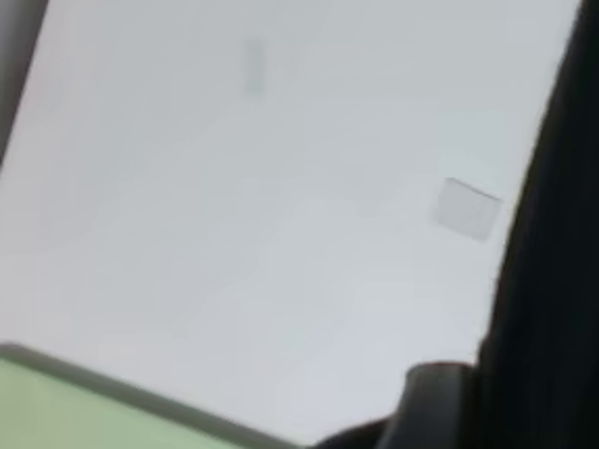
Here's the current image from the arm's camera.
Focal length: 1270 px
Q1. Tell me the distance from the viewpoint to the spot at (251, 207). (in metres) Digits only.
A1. 0.609

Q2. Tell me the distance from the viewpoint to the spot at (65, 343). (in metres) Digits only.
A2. 0.662

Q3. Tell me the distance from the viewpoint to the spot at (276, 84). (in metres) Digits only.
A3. 0.607

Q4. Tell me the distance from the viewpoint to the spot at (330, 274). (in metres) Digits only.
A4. 0.584

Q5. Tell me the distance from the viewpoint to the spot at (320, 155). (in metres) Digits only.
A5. 0.591

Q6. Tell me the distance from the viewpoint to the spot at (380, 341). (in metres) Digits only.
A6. 0.568

